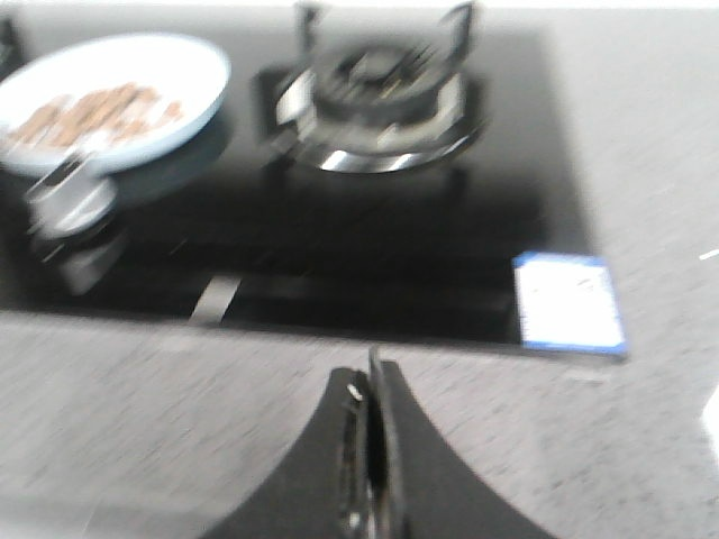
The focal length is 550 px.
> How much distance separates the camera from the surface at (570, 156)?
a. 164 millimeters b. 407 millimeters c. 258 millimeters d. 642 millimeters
b
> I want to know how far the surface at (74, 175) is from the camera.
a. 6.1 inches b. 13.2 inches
b
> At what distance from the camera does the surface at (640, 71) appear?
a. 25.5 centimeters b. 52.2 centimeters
b
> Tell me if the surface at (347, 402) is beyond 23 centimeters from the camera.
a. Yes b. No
b
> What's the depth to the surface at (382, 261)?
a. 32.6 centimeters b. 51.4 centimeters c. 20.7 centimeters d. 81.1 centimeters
a
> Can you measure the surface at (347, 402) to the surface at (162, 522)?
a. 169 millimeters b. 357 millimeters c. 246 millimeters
a
